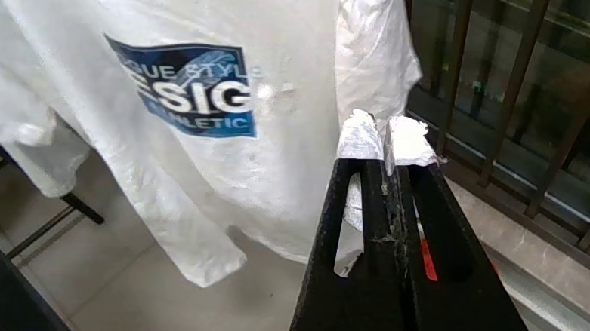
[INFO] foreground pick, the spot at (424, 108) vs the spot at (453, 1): the spot at (453, 1)
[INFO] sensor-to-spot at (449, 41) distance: 966mm
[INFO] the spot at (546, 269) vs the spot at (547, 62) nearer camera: the spot at (547, 62)
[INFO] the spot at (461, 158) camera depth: 1216mm
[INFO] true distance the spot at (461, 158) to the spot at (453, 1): 461mm
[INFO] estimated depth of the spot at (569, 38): 748mm
